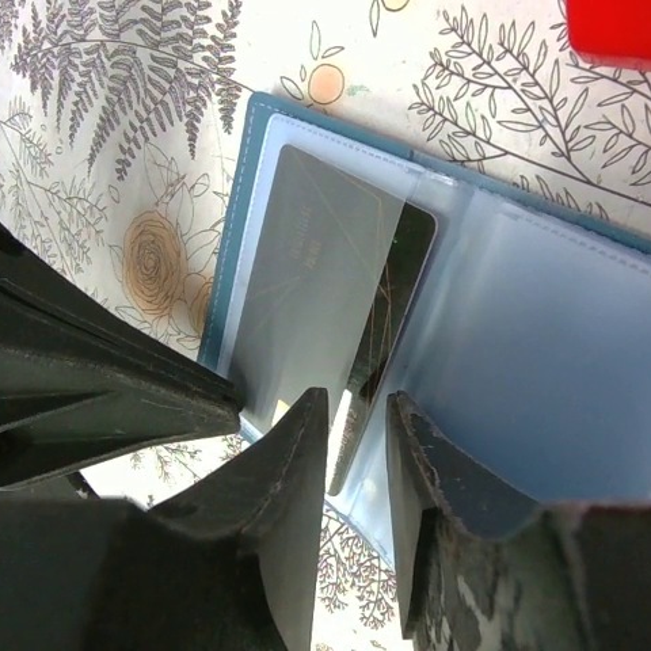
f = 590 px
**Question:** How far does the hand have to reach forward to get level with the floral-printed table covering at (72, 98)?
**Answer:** Close to 6 inches.

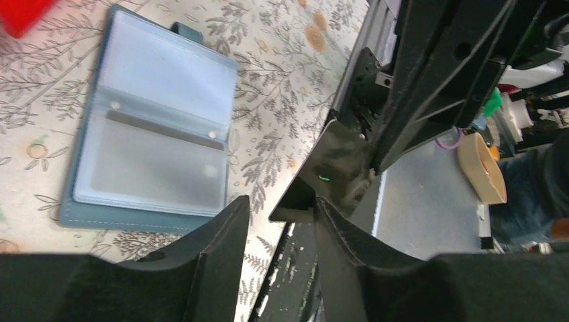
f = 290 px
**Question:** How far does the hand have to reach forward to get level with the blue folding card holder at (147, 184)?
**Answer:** Close to 1 inch.

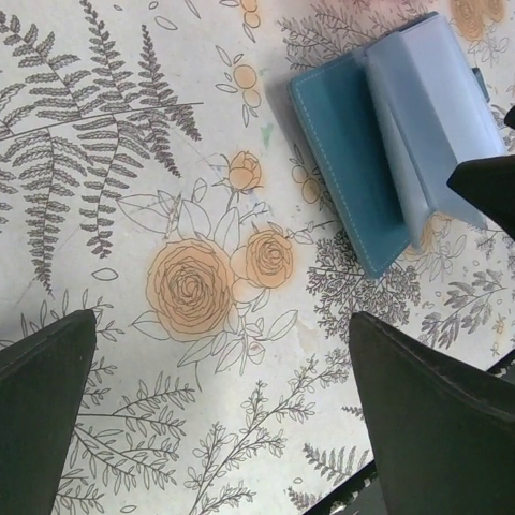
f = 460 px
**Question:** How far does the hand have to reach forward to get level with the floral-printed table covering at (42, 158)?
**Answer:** Close to 2 inches.

